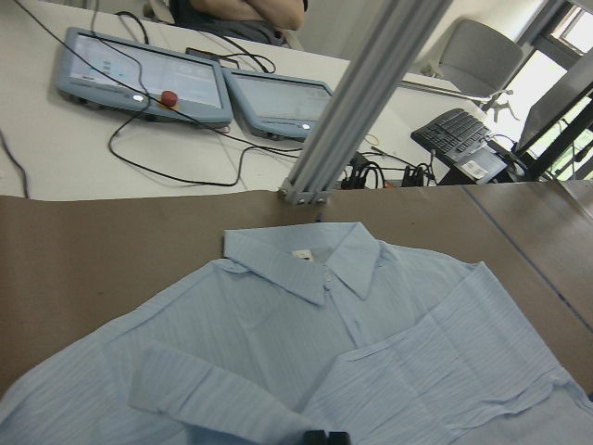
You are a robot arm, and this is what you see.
In camera coordinates, the point at column 7, row 167 has a depth of 56.6 centimeters.
The image puts the point at column 166, row 302 at a depth of 39.8 centimeters.
The point at column 24, row 230 has a depth from the camera of 38.8 centimeters.
The segment joining the point at column 7, row 167 and the point at column 67, row 415 has a length of 40.2 centimeters.
From the lens, the point at column 527, row 349 is about 56.9 centimeters away.
Behind the point at column 410, row 221, at a greater camera distance, sits the point at column 268, row 104, by 23.7 centimeters.
The Euclidean distance from the point at column 410, row 221 to the point at column 527, row 349 measures 23.9 centimeters.
